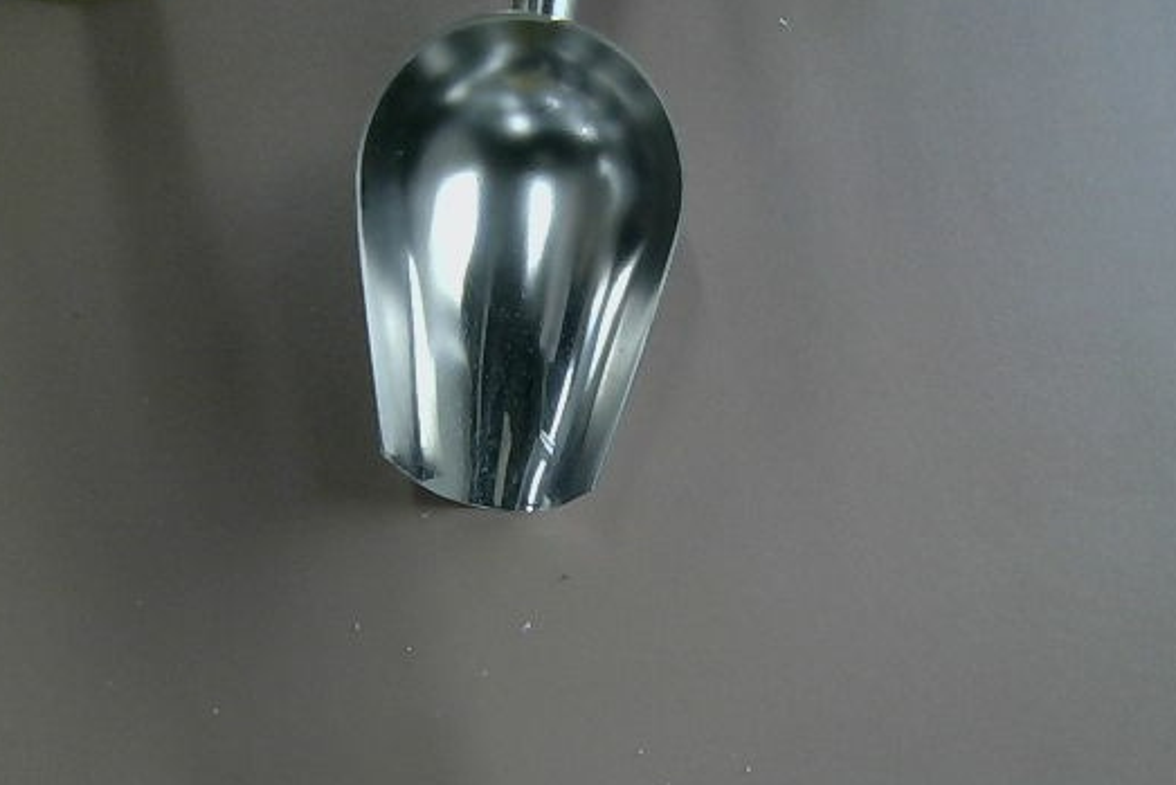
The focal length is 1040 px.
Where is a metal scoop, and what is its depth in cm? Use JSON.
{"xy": [520, 169], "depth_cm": 31.1}
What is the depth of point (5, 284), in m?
0.341
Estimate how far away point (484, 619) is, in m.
0.347
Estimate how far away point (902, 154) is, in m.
0.349
